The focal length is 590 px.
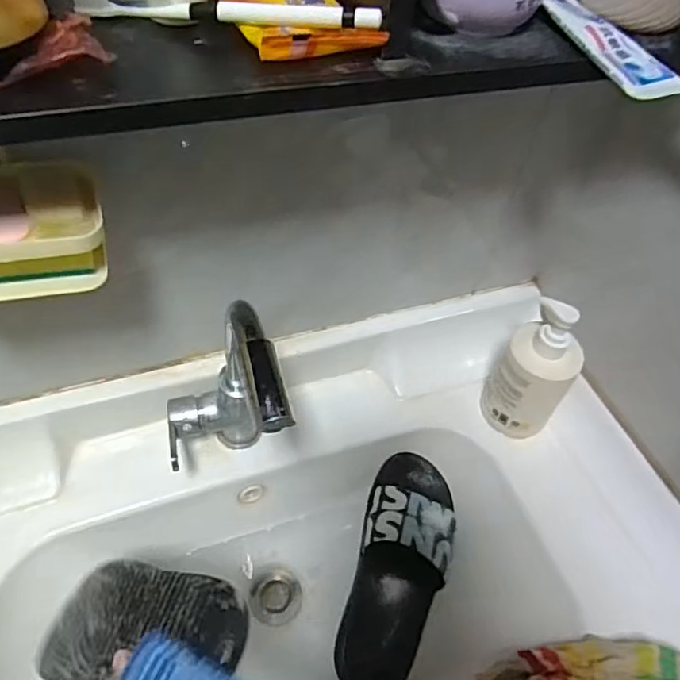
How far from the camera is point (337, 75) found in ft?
1.065

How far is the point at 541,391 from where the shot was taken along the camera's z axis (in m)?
0.624

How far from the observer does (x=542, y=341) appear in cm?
62.1

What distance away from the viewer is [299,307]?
2.220ft

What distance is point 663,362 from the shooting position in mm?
614

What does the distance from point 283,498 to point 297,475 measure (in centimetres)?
3.1

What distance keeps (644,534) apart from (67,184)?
0.638 meters

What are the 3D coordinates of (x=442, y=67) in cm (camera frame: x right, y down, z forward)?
(6.1, -16.3, 34.7)

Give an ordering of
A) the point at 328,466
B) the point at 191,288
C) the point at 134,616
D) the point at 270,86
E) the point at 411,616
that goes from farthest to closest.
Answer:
the point at 328,466 → the point at 411,616 → the point at 191,288 → the point at 134,616 → the point at 270,86

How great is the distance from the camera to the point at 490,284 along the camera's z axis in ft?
2.566

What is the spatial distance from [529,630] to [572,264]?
39.4 centimetres

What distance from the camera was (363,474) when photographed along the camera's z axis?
72.0cm

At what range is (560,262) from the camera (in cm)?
69.7

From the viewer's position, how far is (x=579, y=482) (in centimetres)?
68.7

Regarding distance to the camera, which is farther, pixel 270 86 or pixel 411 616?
pixel 411 616

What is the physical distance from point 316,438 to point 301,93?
1.500 ft

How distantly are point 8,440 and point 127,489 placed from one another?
130 millimetres

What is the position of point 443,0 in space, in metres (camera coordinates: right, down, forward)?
(0.063, -0.207, 0.350)

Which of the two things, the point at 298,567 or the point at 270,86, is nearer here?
the point at 270,86

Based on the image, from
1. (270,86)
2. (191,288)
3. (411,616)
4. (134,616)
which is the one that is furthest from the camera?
(411,616)

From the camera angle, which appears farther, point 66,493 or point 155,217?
point 66,493

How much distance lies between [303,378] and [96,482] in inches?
9.94

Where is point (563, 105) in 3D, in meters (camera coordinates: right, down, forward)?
(0.233, -0.246, 0.611)
